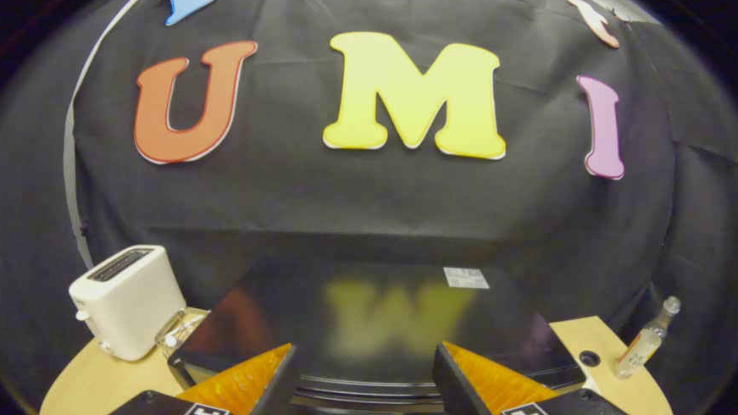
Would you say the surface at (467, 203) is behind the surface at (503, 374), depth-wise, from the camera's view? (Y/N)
Y
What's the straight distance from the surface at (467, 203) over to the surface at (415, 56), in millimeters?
368 mm
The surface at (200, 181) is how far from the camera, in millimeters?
483 mm
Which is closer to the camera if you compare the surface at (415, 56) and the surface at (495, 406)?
The surface at (495, 406)
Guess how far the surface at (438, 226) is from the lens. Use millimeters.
519 mm
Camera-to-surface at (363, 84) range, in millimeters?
483 mm
